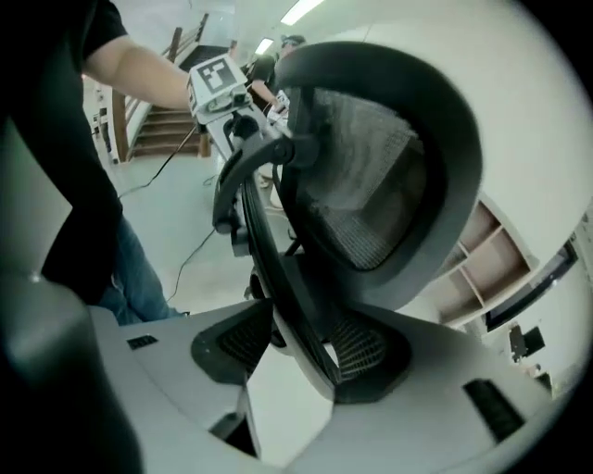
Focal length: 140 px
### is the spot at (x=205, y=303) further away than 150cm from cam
No

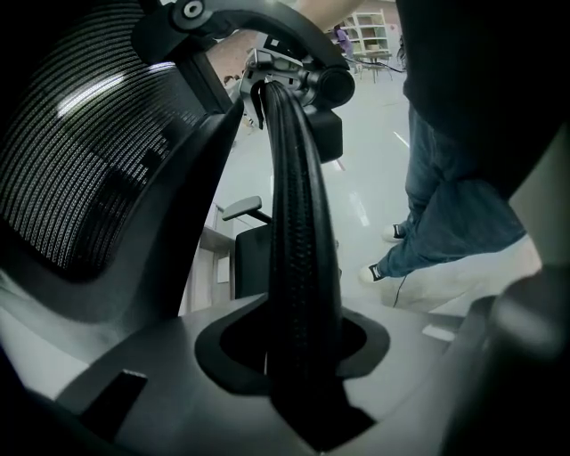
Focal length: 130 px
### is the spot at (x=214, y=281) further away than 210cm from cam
No

